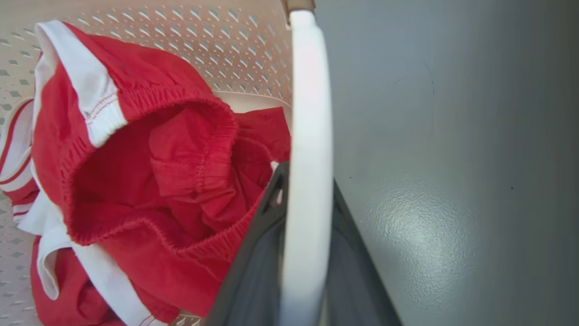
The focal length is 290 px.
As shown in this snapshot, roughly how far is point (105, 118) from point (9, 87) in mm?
158

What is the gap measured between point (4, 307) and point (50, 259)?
6.6 cm

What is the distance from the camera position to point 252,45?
17.9cm

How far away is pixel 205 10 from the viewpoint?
0.527ft

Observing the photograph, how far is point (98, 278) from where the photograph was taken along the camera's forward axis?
6.81 inches

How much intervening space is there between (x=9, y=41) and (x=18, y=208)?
5.13 inches

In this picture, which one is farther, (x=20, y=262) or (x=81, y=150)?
(x=20, y=262)

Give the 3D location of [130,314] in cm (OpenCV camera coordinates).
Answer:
(-9.4, 8.9, 17.1)

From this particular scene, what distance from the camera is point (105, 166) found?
154 mm

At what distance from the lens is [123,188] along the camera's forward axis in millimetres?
165

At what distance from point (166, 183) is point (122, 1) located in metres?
0.11

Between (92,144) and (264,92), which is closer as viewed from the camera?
(92,144)

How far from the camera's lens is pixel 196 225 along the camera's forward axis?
0.547 feet

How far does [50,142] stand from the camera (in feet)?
0.48

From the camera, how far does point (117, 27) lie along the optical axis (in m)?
0.18

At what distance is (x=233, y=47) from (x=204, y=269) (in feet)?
0.45

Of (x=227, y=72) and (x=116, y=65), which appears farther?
(x=227, y=72)

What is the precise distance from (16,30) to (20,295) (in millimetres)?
192

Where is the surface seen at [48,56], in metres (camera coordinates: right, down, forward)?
(-0.129, -0.057, 0.146)

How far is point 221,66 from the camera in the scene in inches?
8.12

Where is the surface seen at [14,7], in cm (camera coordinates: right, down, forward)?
(-17.5, -9.8, 16.8)
